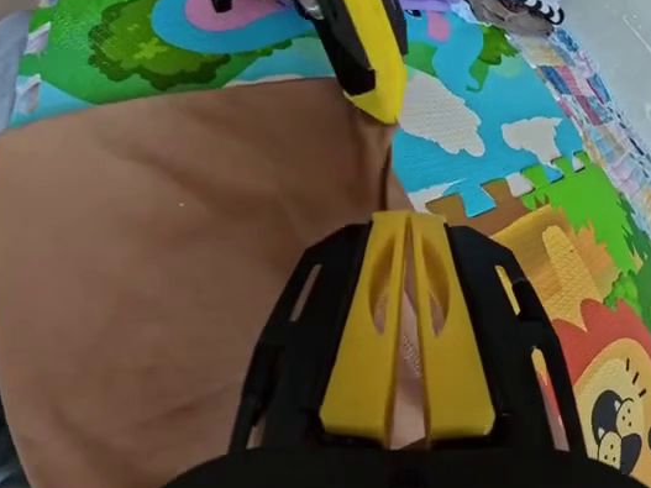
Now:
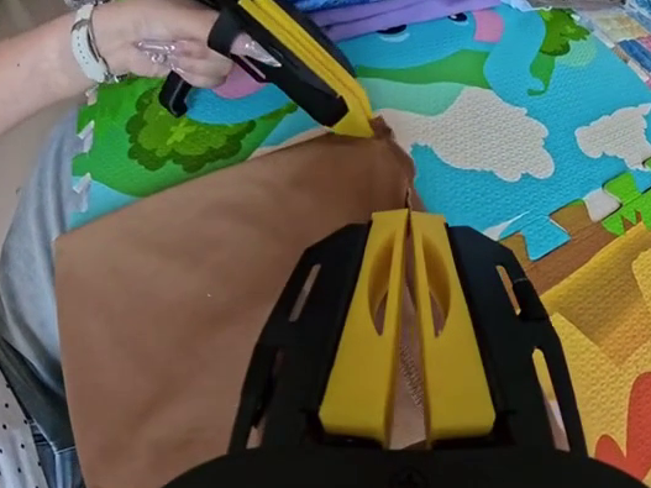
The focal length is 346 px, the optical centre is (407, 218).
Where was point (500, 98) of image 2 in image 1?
[445, 86]
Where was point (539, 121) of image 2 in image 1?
[474, 112]
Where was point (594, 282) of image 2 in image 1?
[515, 242]
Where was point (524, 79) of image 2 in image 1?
[464, 77]
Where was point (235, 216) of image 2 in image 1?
[215, 133]
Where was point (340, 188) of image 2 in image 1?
[318, 126]
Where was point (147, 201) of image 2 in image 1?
[108, 108]
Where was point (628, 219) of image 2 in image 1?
[539, 200]
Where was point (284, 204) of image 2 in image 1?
[266, 130]
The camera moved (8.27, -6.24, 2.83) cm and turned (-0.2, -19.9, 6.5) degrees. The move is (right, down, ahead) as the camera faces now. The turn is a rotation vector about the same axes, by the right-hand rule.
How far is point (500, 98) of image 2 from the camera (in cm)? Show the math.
Same point in image 1: (445, 86)
Lens distortion: too large to triangulate
Depth ≈ 45.0 cm
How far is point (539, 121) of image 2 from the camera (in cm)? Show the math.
Same point in image 1: (474, 112)
Lens distortion: too large to triangulate
Depth ≈ 43.7 cm
